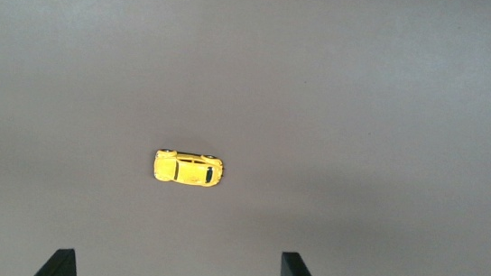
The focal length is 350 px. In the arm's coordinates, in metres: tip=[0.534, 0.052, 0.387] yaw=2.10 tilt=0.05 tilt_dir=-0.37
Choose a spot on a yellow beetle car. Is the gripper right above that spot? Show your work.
Yellow beetle car: at (189, 170)
Where the gripper would land: (204, 133)
Offset right in the image ≈ -0.023 m
Offset up in the image ≈ -0.050 m
Image right, in the arm's axes = (cos(yaw), sin(yaw)) = (cos(2.10), sin(2.10)) = (-0.505, 0.863)
Image up, in the arm's axes = (-sin(yaw), cos(yaw)) = (-0.863, -0.505)
Move = offset right × image right + offset up × image up = -0.023 × (-0.505, 0.863) + (-0.050) × (-0.863, -0.505) = (0.055, 0.005) m
Goal = tip + move = (0.534, 0.052) + (0.055, 0.005) = (0.589, 0.057) m
Length of the move = √(0.055² + 0.005²) = 0.055 m
Lined up (within 0.02 m)? 0.055 ≥ 0.02, so no
